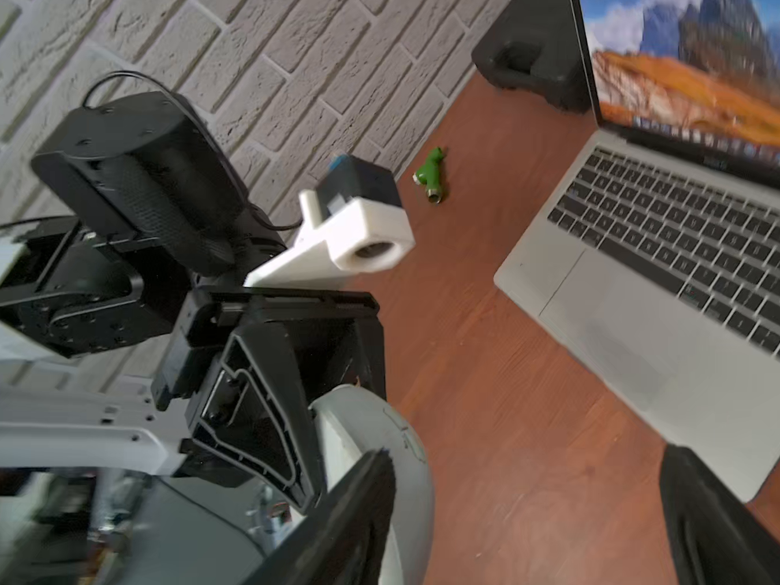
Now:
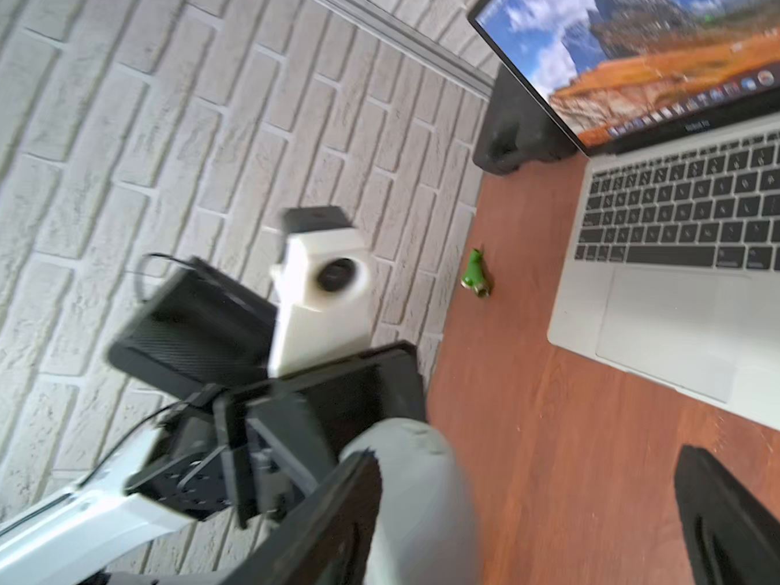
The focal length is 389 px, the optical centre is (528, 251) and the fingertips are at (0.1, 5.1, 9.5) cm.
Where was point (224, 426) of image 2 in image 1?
[191, 320]
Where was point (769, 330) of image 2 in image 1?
[701, 370]
